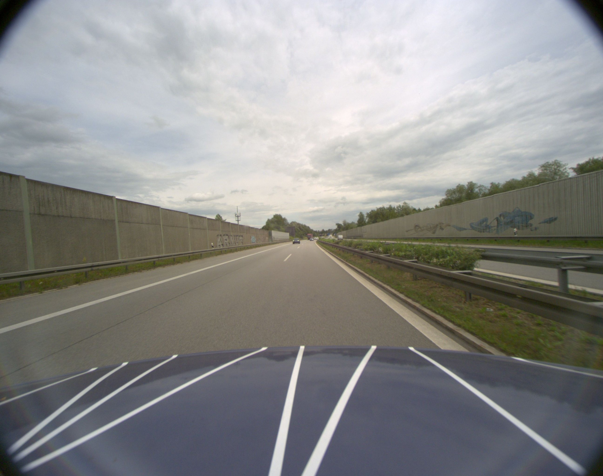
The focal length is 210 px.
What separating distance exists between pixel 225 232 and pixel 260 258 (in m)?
14.1

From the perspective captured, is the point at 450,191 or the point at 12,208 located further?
the point at 450,191

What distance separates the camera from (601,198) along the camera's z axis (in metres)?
12.7

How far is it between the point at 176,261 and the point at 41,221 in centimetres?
719

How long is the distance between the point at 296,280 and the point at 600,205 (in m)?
19.0

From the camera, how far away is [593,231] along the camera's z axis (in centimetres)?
1307

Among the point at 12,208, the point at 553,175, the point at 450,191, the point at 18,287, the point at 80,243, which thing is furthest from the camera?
the point at 450,191

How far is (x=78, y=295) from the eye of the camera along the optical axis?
691 centimetres

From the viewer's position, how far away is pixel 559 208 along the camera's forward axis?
14.8m

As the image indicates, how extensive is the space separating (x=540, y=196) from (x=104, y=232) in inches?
1151

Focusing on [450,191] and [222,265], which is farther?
[450,191]

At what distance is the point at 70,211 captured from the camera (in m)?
9.91

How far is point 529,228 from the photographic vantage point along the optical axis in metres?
16.9

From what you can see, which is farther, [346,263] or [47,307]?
[346,263]

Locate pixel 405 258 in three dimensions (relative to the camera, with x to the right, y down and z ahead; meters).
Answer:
(3.54, 0.62, 7.26)

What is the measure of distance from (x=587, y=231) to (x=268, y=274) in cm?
2001

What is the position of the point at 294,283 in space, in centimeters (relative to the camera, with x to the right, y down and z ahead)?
(-31, 157, 770)

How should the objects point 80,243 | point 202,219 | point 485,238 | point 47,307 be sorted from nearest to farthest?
point 47,307
point 80,243
point 485,238
point 202,219

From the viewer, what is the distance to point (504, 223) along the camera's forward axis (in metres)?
19.2

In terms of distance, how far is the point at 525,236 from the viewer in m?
17.4

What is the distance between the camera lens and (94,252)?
1092 centimetres

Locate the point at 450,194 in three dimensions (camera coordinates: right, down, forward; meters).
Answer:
(35.68, -11.08, 51.15)

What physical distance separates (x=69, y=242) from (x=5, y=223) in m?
2.18
